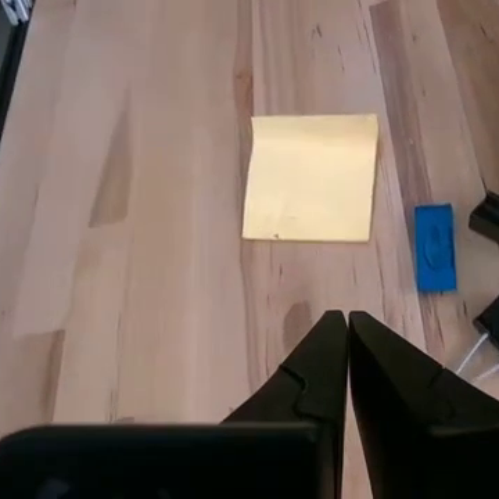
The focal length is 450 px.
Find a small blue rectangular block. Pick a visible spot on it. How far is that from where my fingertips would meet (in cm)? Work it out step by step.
Where the fingertips would meet: pixel (352, 327), depth ~ 10.9 cm
Small blue rectangular block: pixel (434, 223), depth ~ 23.7 cm
Forward = object depth - fingertip depth = 23.7 - 10.9 = 12.8 cm
Right of the fingertips ~ 5.6 cm
Down from the fingertips ~ -3.3 cm
Straight-line distance = sqrt(forward**2 + right**2 + down**2) = sqrt(12.8**2 + 5.6**2 + (-3.3)**2) = 14.4 cm
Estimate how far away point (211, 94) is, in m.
0.325
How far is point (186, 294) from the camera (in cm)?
27.0
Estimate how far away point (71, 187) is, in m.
0.330
